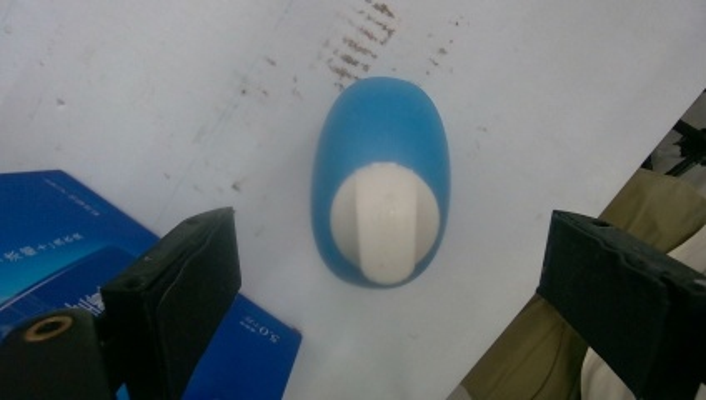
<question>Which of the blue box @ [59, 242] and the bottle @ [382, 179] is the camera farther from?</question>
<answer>the blue box</answer>
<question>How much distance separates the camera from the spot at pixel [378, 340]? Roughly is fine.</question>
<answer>31 centimetres</answer>
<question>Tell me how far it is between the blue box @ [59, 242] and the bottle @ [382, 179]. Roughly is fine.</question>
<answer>23 centimetres</answer>
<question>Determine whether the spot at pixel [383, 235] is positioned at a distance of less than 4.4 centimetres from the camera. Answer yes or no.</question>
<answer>no</answer>
